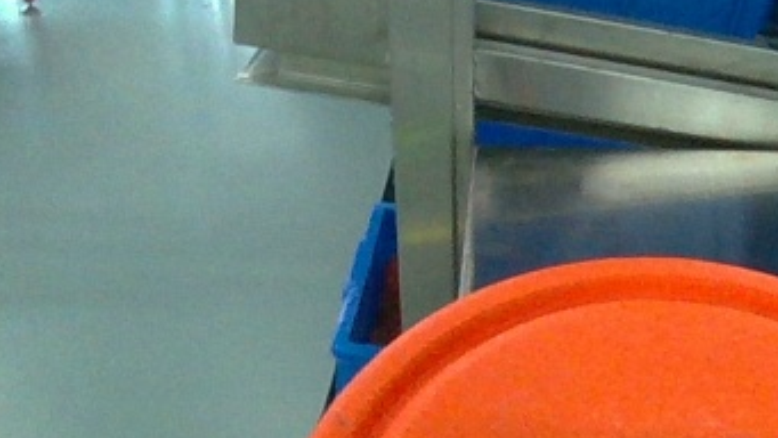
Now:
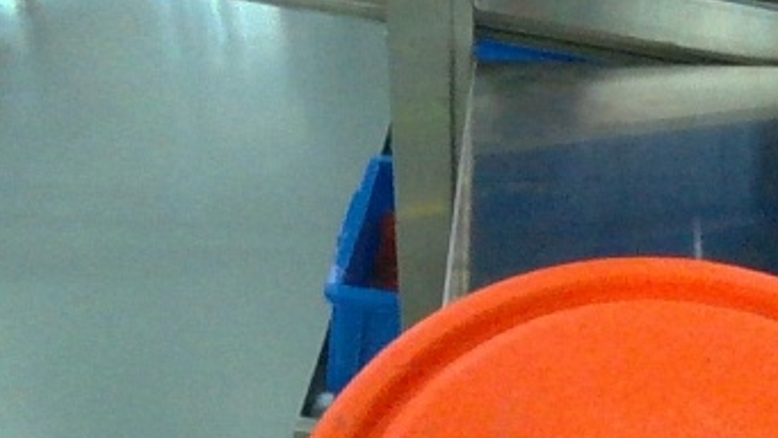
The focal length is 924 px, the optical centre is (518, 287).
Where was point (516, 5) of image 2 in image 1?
[515, 94]
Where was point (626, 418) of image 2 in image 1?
moved
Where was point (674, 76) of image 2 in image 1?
[667, 159]
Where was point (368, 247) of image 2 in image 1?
[372, 301]
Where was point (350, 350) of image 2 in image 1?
hidden
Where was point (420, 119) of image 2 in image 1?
[423, 198]
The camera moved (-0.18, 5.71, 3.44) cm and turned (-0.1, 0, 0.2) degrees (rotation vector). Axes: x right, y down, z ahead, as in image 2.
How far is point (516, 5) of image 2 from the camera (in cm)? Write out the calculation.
In image 1: (515, 94)
Lens distortion: small
Without the rotation = (515, 94) rotated by (0.1, 0, -0.2) degrees = (514, 92)
Parallax in y = 92 - 5 = 87 px
Pixels from centre = 92 - 287 = -195 px
Depth = (focal length * move down - pixels from centre * move ahead) / parallax = (924 * 5.71 - (-195) * 3.44) / 87 = (5276.04 - (-670.8)) / 87 = 5946.84 / 87 = 68.4 cm
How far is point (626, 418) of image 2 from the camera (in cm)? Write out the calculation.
In image 1: it moved, so can't triangulate
Depth by eye ≈ 6.9 cm
